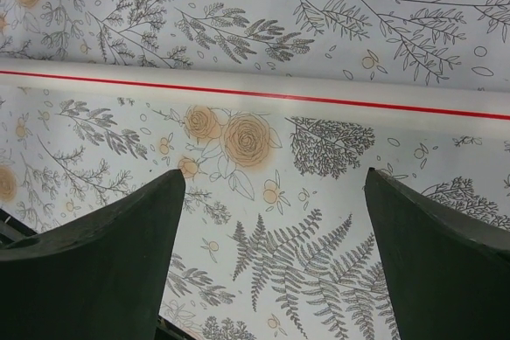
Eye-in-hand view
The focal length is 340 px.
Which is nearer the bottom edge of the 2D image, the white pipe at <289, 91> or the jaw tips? The jaw tips.
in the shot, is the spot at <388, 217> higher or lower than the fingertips Lower.
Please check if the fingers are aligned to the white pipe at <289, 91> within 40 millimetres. Yes.
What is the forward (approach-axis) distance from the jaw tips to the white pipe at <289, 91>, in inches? 3.0 inches.
